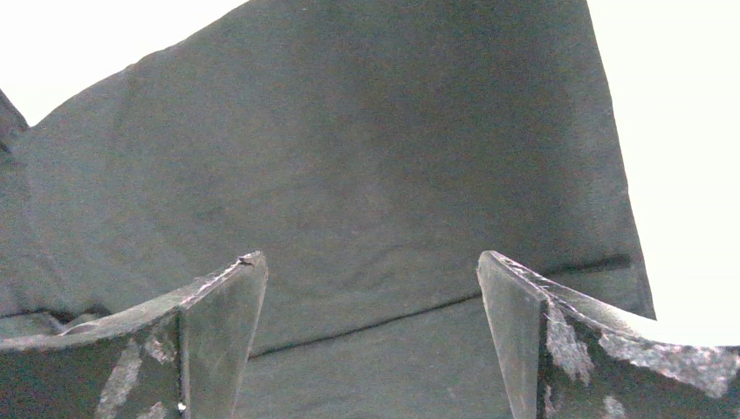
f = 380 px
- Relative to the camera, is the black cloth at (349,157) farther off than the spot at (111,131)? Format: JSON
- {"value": false}
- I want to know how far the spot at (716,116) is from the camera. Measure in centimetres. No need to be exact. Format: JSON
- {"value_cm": 20}
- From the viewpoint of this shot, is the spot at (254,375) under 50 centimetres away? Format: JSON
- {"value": true}
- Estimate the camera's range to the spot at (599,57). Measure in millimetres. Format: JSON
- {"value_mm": 201}
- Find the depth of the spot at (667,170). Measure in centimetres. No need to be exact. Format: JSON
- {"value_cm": 21}
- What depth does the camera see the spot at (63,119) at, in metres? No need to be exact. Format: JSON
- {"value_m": 0.31}
